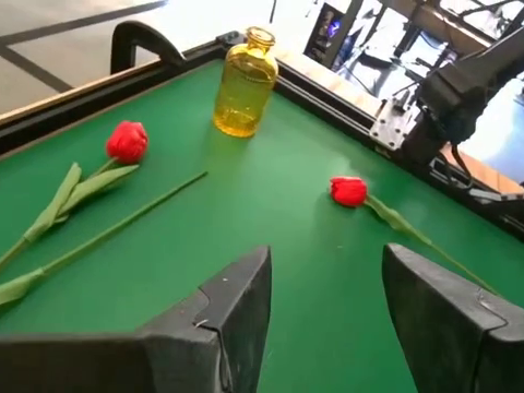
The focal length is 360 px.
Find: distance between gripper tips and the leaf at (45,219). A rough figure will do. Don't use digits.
Two hundred seventy-five millimetres
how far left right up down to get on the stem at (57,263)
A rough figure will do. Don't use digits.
One hundred ninety-five millimetres to the left, eighty-three millimetres down
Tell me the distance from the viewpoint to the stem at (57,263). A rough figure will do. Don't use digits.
Two hundred seventy-one millimetres
